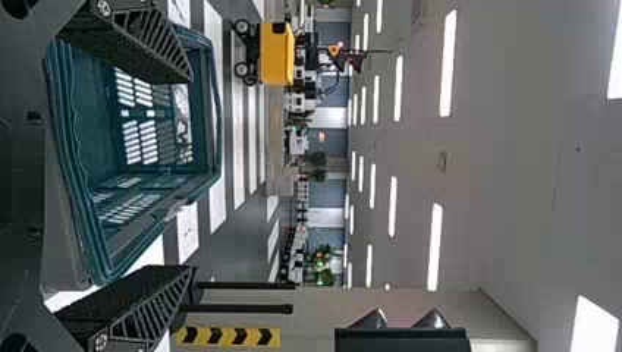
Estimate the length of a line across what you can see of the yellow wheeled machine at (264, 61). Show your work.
True size ≈ 72.0 cm
Edge pixels: (264, 24), (264, 84)
Apparent size = 84 − 24 = 60 px
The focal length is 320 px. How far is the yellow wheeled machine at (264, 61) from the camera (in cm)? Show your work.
Depth = focal length × true size / apparent size = 320 × 72.0 / 60 = 384.0 cm
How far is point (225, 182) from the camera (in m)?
3.669
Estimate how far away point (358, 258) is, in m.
10.655
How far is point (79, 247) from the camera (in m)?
0.208
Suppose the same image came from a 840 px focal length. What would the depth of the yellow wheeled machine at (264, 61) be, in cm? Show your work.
Depth = focal length × true size / apparent size = 840 × 72.0 / 60 = 1008.0 cm
